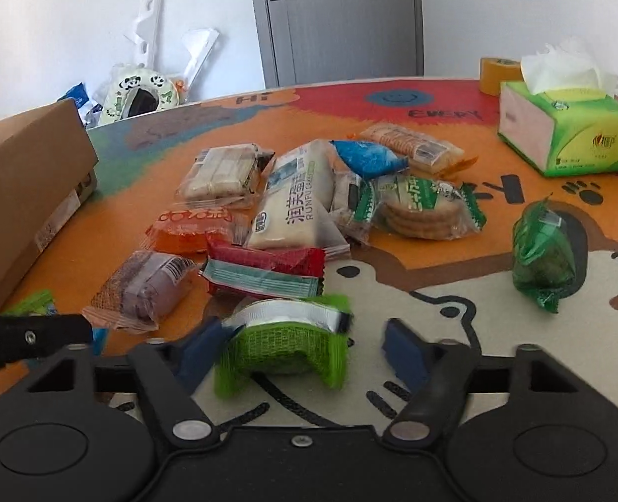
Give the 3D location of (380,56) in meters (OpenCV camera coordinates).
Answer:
(0.383, -1.016, 1.742)

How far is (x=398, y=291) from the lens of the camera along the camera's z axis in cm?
19.0

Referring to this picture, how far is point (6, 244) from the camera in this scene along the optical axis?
0.200m

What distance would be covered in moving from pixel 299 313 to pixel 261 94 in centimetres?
48.1

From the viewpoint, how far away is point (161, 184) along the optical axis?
32.2 cm

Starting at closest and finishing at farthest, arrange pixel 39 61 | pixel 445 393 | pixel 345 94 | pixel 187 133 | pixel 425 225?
pixel 445 393 → pixel 425 225 → pixel 187 133 → pixel 345 94 → pixel 39 61

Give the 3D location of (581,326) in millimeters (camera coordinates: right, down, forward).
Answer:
(140, 40, 151)

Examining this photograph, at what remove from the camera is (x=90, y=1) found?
4.562 feet

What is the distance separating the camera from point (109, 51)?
1588 millimetres

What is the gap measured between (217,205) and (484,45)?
4.268 ft

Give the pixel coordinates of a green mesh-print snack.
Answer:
(286, 345)

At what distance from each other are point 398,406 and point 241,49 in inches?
75.55

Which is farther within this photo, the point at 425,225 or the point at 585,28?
the point at 585,28

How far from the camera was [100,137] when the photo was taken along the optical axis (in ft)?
1.622

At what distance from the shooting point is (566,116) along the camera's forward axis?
0.746 ft

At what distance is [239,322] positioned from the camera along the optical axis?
15.0 cm

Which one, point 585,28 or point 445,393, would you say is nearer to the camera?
point 445,393

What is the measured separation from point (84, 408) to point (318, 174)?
201mm
